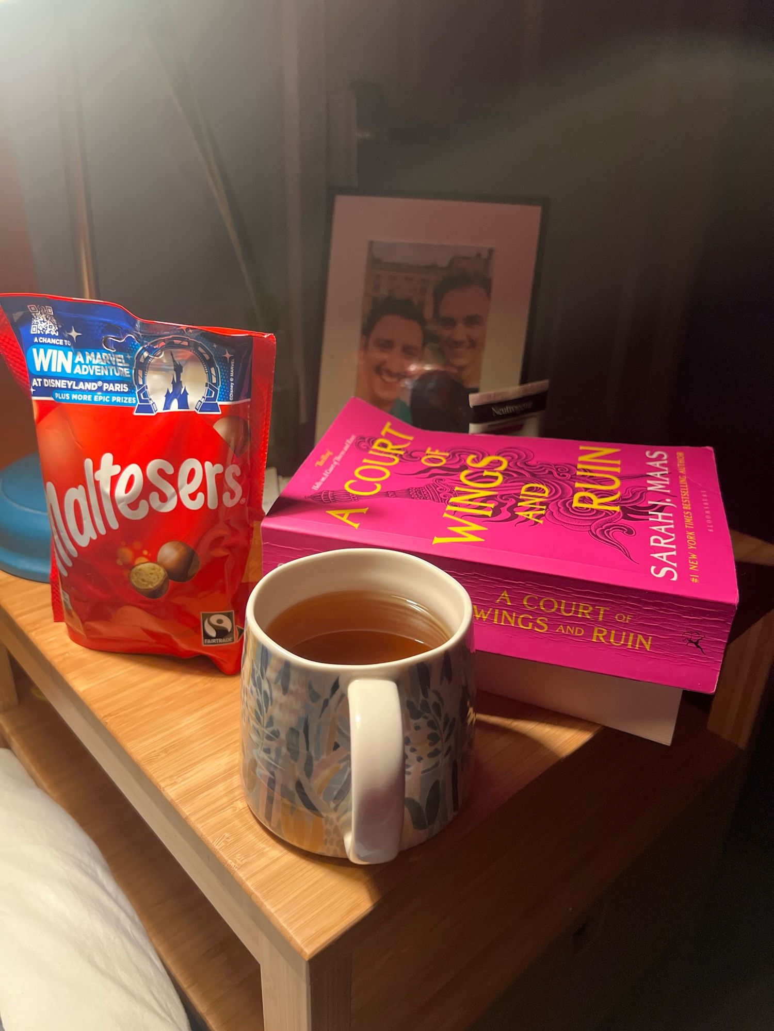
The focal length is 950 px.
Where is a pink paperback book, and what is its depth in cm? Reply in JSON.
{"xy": [533, 538], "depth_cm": 39.9}
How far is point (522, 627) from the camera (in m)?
0.390
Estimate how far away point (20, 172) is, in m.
0.593
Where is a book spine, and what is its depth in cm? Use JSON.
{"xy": [564, 615], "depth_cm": 38.1}
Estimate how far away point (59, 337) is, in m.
0.418
